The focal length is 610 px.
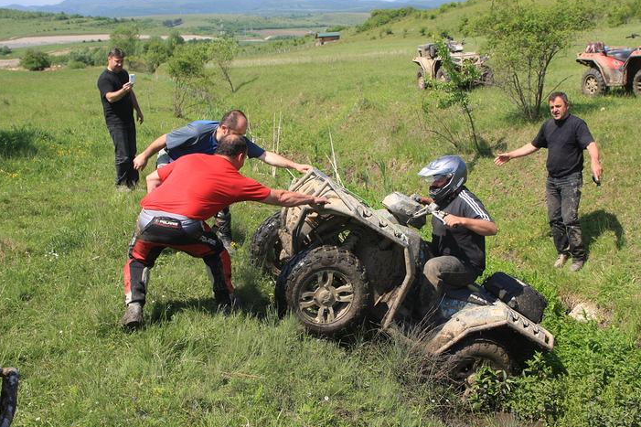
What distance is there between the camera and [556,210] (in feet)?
25.4

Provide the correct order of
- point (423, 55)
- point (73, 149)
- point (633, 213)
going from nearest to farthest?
point (633, 213), point (73, 149), point (423, 55)

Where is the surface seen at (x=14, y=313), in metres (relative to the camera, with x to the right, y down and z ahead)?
(-2.85, 0.93, 5.75)

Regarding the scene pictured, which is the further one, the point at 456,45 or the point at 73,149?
the point at 456,45

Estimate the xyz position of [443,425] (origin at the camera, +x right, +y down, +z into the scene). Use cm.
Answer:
(100, 171, 490)

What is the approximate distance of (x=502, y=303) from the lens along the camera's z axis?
18.1 feet

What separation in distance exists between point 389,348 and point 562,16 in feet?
27.3

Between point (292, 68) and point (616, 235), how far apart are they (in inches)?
1044

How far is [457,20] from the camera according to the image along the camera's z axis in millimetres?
48094

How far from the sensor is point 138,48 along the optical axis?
68.3m

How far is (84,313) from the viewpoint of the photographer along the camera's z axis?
5.55m

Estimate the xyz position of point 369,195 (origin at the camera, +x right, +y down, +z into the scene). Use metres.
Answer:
(0.89, -0.33, 11.03)

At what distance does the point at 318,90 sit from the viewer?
21.4 meters

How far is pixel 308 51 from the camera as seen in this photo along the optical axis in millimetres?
49279

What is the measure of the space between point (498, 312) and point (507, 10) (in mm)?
8120

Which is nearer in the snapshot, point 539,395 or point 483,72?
point 539,395

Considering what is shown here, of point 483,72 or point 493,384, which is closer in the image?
point 493,384

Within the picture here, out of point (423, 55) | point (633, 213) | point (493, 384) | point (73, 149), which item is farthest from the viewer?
point (423, 55)

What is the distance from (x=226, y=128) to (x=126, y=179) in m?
3.92

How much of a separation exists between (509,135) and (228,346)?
8.54 metres

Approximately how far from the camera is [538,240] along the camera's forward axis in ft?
28.2

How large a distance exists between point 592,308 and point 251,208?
4.85 metres

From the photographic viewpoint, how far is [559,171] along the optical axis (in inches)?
298
